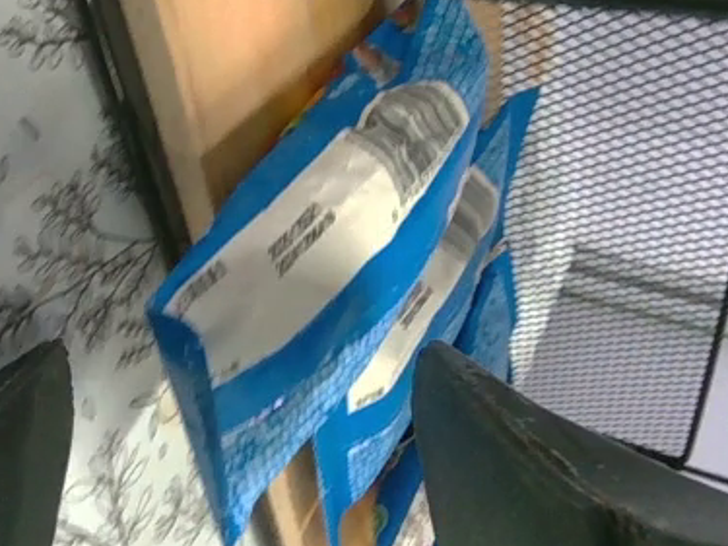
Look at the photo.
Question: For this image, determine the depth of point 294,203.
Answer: Around 0.143 meters.

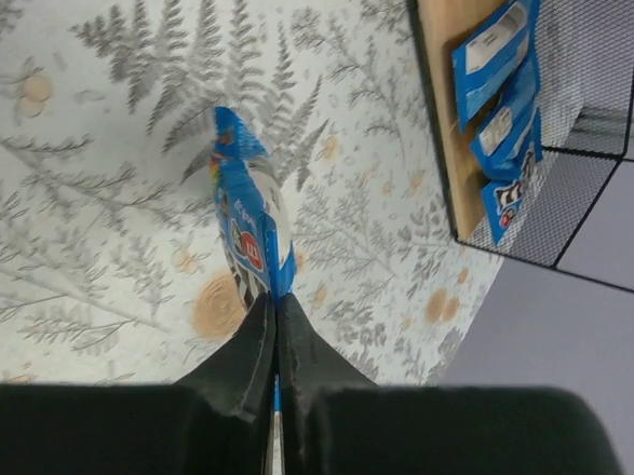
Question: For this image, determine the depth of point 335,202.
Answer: Around 0.328 meters.

